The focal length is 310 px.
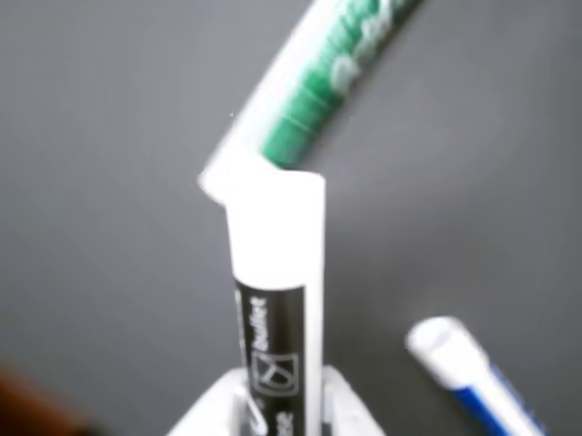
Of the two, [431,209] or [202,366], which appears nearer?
[431,209]

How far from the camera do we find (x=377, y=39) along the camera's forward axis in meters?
0.103

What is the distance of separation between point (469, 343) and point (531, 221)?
50mm

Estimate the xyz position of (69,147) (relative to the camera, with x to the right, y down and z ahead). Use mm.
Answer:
(-101, -34, 145)

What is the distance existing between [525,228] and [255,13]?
12.2cm

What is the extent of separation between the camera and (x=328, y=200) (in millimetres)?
127

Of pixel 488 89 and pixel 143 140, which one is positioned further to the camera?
pixel 143 140

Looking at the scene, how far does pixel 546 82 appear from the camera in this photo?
0.096 m

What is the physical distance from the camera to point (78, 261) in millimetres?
171

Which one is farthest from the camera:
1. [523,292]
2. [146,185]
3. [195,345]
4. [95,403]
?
[95,403]

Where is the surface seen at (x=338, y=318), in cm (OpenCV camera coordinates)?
(2.3, 4.4, 14.5)

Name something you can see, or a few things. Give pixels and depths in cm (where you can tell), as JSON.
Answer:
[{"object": "blue marker", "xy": [477, 376], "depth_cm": 11.8}, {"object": "barrel", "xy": [274, 318]}]

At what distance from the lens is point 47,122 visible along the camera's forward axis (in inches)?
5.63

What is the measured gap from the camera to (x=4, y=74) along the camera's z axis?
0.141 m

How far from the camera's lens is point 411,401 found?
0.495ft

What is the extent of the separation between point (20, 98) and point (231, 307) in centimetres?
13.8

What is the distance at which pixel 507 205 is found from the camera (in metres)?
0.112
